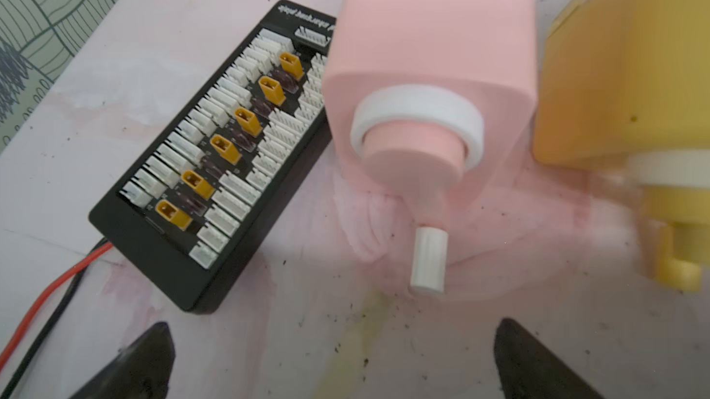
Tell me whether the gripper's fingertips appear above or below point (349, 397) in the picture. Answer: The gripper's fingertips appear above point (349, 397) in the picture.
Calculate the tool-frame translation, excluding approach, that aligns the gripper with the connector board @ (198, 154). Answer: To line the gripper up with the connector board @ (198, 154) in its own frame, it should move 6 cm left and 2 cm up.
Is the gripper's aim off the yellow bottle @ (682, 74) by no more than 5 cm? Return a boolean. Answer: false
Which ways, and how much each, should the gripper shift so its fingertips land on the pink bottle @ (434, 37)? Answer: Head 2 cm right, 8 cm up and 2 cm forward.
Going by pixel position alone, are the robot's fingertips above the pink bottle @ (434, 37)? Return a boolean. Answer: False.
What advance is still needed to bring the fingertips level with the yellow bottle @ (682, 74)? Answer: 1 cm.
